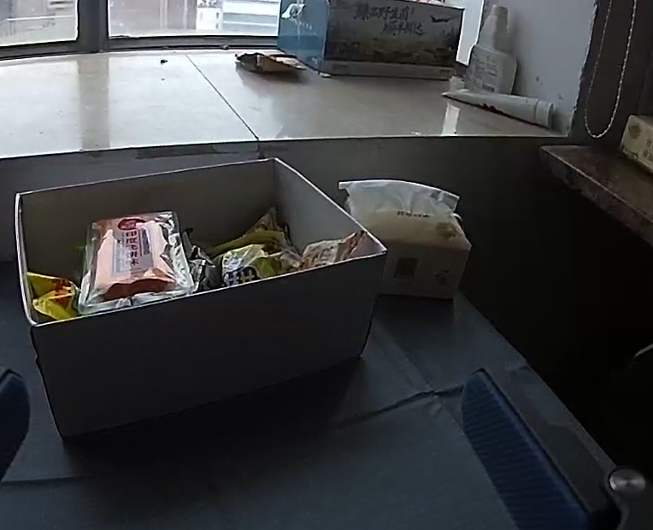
Operator: Give the depth of the white cardboard box @ (208, 354) relative to the camera. Use inches. Digits only.
Robot: 15.6
Operator: Say how far the shelf @ (618, 191) is from the point at (130, 109). Use inches. Digits only.
Robot: 27.6
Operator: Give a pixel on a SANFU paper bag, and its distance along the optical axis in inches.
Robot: not found
Operator: Where in the image can you see an orange flat-cake packet?
Robot: (133, 262)
Operator: Point to a printed box, then give the depth in inches.
Robot: (371, 38), 35.6 in
